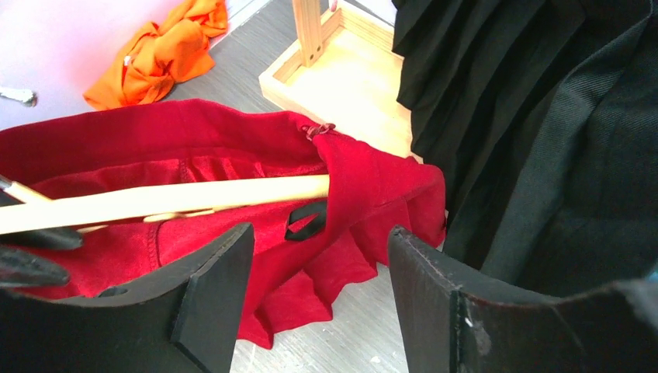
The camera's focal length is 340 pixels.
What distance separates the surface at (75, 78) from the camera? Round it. 23 inches
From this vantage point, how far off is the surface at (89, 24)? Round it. 22 inches
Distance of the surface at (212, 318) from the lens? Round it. 4 inches
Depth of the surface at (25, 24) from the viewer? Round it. 19 inches
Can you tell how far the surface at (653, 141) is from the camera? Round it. 6 inches
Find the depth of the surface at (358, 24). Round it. 25 inches
